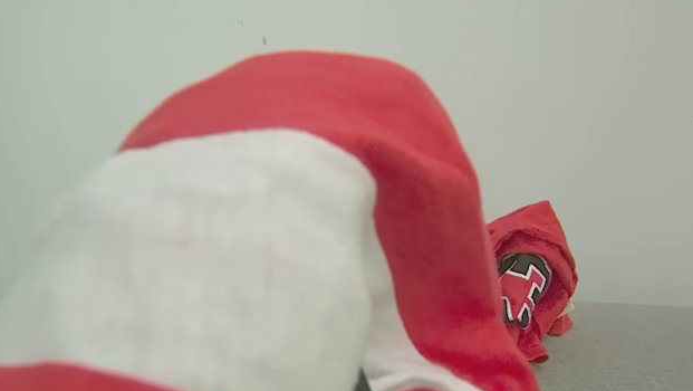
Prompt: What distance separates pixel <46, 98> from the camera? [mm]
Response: Pixel <46, 98> sits about 667 millimeters away.

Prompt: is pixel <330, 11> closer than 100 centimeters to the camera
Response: yep

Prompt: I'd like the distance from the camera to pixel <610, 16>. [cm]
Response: Close to 70.4 centimeters.

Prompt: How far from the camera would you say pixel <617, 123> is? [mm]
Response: I'd say 734 millimeters.

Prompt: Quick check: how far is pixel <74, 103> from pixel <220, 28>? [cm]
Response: The distance is about 20.1 centimeters.

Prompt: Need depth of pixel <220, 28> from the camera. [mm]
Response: The camera is 669 millimeters from pixel <220, 28>.

